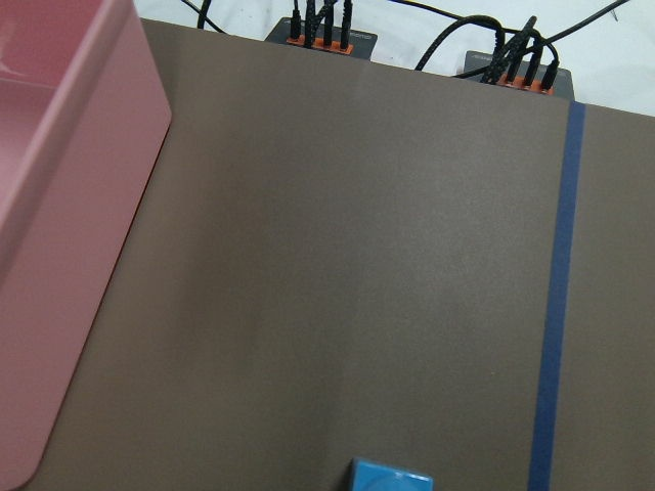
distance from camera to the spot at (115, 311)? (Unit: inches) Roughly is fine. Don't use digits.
ten inches

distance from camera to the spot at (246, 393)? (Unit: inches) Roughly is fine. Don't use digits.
nine inches

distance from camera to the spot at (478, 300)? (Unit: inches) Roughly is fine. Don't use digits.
ten inches

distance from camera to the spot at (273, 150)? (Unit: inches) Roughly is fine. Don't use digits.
eleven inches

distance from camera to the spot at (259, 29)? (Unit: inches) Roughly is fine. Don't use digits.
eighteen inches

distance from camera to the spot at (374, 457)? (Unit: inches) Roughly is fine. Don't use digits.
nine inches

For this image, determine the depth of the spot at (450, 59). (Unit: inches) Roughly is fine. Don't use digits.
eighteen inches

